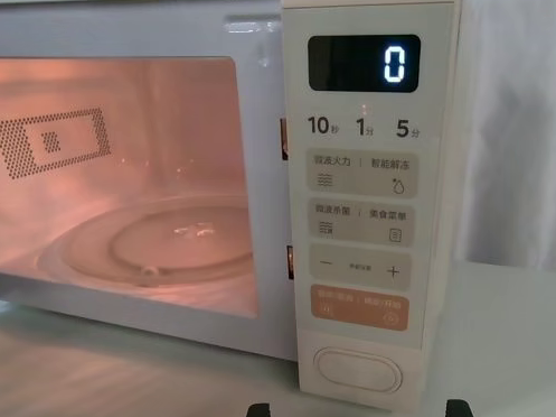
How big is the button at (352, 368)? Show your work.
Actual size: about 5.5 cm
Edges: (315, 362), (401, 377)
Apparent size = sqrt((401 - 315)^2 + (377 - 362)^2) = 87 px
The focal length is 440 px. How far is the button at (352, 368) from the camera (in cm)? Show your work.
Depth = focal length * actual size / apparent size = 440 * 5.5 / 87 = 27.8 cm
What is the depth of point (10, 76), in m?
0.39
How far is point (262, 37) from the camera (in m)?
0.21
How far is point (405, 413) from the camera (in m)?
0.30
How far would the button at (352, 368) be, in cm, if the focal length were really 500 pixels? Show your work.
Depth = focal length * actual size / apparent size = 500 * 5.5 / 87 = 31.6 cm
